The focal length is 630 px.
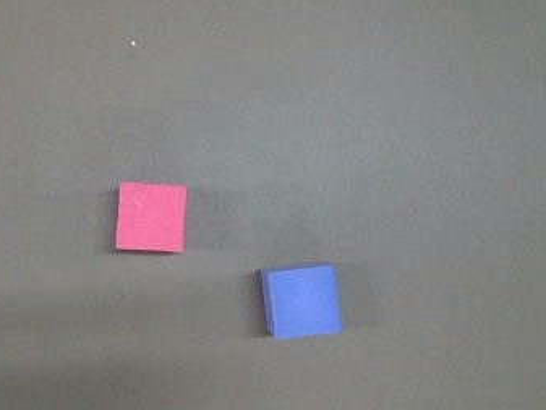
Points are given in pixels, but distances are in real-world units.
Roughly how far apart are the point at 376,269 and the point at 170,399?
238mm

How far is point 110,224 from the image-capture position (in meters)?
0.597

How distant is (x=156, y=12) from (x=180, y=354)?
336 mm

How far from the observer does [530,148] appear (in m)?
0.656

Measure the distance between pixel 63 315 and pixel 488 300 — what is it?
417 mm

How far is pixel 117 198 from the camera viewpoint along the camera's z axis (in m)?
0.598

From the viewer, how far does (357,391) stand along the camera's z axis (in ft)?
2.051

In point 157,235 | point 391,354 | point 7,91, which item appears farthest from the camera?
point 391,354

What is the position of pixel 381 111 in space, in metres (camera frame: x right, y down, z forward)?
(0.104, -0.092, 0.638)

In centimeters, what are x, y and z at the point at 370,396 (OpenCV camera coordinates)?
(9.3, 18.8, 62.7)

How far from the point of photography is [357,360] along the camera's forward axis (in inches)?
24.65

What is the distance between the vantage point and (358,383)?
24.63 inches

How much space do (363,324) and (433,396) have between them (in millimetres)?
98

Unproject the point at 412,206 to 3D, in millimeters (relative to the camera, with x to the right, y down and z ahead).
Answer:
(134, 2, 639)

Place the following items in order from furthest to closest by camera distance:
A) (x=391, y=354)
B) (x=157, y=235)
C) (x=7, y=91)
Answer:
1. (x=391, y=354)
2. (x=7, y=91)
3. (x=157, y=235)

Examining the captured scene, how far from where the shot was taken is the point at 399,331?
2.076 feet

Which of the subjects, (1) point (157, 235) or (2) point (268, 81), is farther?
(2) point (268, 81)

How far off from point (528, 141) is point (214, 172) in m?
0.312

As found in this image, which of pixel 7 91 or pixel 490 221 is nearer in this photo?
pixel 7 91

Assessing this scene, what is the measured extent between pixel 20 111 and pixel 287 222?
11.16 inches

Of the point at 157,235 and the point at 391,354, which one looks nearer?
the point at 157,235

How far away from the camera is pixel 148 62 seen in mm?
607

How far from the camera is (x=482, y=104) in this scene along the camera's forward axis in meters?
0.652
